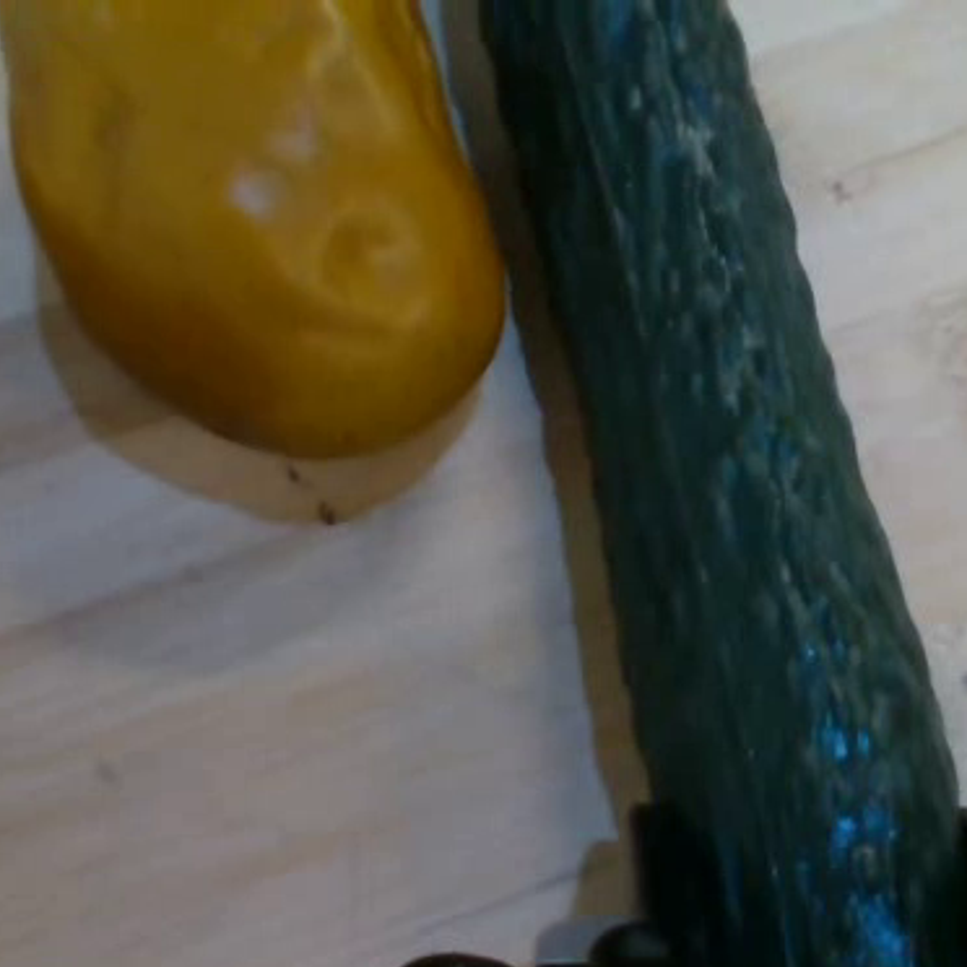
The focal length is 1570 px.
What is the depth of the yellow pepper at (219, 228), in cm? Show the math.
Actual span ~ 5.8 cm
Edge pixels: (37, 228), (489, 228)
Span in the image = 489 - 37 = 452 px
Distance = focal length * actual span / span in the image = 1570 * 5.8 / 452 = 20.1 cm
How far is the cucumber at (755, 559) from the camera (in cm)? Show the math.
Actual span ~ 3.1 cm
Edge pixels: (614, 591), (881, 532)
Span in the image = sqrt((881 - 614)**2 + (591 - 532)**2) = 273 px
Distance = focal length * actual span / span in the image = 1570 * 3.1 / 273 = 17.8 cm
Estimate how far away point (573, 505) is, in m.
0.236
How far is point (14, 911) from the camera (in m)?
0.222
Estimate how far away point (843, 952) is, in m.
0.155
